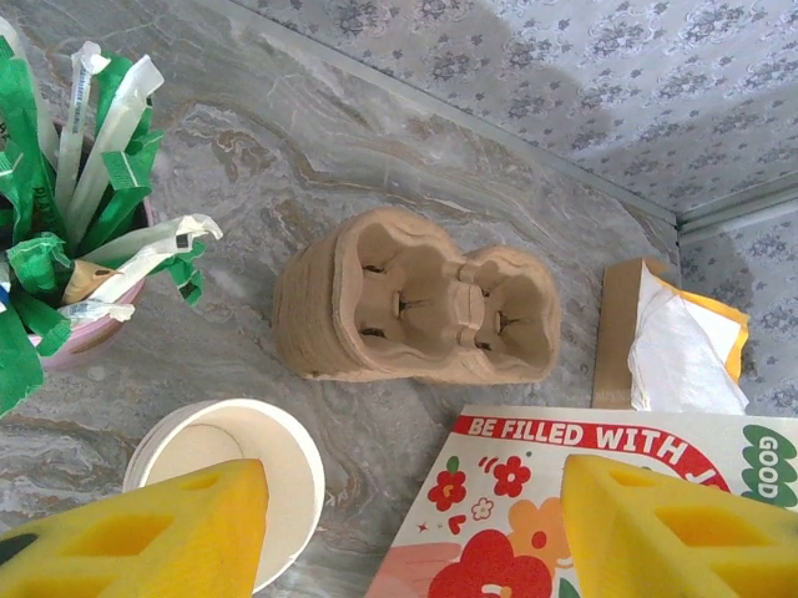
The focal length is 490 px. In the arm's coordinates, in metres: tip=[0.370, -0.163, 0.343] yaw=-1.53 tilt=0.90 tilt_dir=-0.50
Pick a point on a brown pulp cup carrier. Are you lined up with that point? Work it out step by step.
Brown pulp cup carrier: at (380, 299)
Spot straight below the gripper: (183, 454)
Gap right in the image: about 0.110 m
Gap up in the image: about 0.107 m
Image right, in the arm's axes = (cos(yaw), sin(yaw)) = (cos(-1.53), sin(-1.53)) = (0.041, -0.999)
Image up, in the arm's axes = (-sin(yaw), cos(yaw)) = (0.999, 0.041)
Move = gap right * image right + gap up * image up = 0.110 * (0.041, -0.999) + 0.107 * (0.999, 0.041) = (0.111, -0.106) m
Target = tip + move = (0.370, -0.163) + (0.111, -0.106) = (0.481, -0.269) m
Length of the move = sqrt(0.111^2 + (-0.106)^2) = 0.153 m
Lined up (within 0.02 m)? 0.153 >= 0.02, so no
